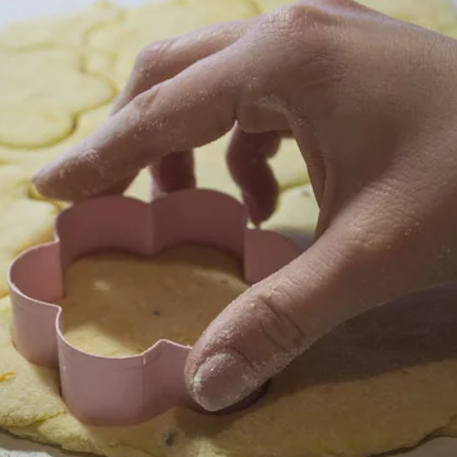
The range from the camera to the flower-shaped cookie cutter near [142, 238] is 15.8 inches.
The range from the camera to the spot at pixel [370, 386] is 13.8 inches.
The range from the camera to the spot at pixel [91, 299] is 15.1 inches.
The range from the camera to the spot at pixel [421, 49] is 13.0 inches.
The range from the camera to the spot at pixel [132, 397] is 13.4 inches.
